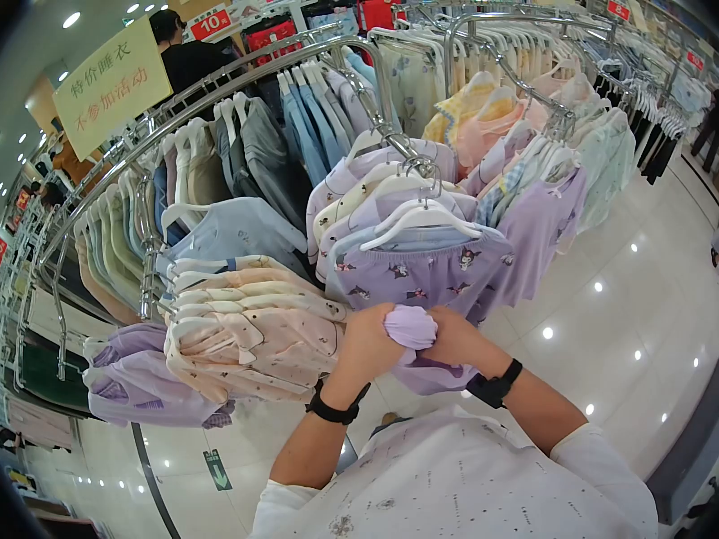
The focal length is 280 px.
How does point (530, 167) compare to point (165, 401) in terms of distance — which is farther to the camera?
point (165, 401)

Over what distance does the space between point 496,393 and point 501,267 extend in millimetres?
311

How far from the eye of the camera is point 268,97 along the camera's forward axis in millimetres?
1437

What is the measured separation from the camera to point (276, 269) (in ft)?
2.06

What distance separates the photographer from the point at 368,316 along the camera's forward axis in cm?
35.4

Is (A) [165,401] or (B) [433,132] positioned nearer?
(B) [433,132]

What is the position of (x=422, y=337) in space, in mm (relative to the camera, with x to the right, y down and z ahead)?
(86, 95, 369)

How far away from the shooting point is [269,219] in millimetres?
688

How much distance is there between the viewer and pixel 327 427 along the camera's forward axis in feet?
1.06

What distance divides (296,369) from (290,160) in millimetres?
698

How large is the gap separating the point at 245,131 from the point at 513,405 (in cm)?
81.9

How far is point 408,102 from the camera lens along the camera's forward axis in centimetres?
78.6

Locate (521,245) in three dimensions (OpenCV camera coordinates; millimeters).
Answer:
(443, -62, 665)

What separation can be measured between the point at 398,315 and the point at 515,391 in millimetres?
211

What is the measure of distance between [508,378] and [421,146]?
1.644 ft

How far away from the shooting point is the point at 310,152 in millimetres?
633

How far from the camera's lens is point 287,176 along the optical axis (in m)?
0.89

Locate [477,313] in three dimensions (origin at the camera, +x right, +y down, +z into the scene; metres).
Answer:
(0.365, 0.140, 0.798)

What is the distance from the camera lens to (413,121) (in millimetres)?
858

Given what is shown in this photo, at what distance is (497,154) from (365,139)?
31.8 cm

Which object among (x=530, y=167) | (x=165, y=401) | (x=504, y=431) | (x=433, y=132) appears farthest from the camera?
(x=165, y=401)

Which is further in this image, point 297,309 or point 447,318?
point 297,309

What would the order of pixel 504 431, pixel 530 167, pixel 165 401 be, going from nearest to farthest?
pixel 504 431, pixel 530 167, pixel 165 401
